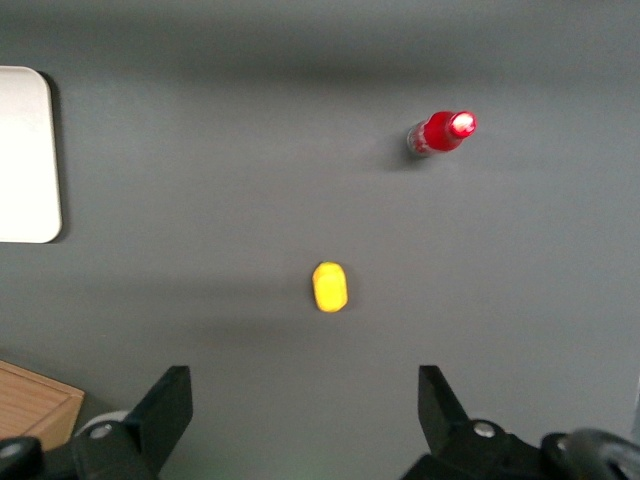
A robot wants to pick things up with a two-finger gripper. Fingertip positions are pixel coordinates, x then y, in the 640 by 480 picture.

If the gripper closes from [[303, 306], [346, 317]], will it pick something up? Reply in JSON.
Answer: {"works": false, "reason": "slips"}

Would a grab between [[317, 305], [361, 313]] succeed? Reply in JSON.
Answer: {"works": false, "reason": "slips"}

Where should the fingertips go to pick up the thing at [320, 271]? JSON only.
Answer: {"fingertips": [[308, 286], [351, 281]]}

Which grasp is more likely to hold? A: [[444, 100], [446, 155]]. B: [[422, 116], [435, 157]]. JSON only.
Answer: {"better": "A", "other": "misses"}

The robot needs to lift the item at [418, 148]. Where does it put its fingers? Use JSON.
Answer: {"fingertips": [[443, 108], [456, 150]]}

